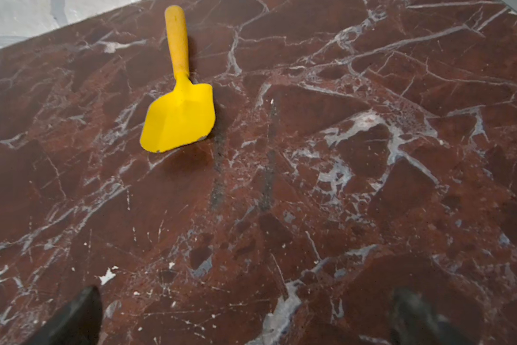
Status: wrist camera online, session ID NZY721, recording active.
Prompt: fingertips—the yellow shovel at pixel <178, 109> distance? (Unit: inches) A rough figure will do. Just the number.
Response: 9

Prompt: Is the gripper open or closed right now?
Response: The gripper is open, with its two tips far apart.

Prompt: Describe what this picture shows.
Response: A yellow toy shovel lies on a reddish-brown, marble-like surface with pale veins, and two dark, blurry gripper tips show at the bottom corners.

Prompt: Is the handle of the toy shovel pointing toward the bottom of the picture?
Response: No, the shovel's handle points toward the top of the picture.

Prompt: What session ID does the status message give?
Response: The session ID is NZY721.

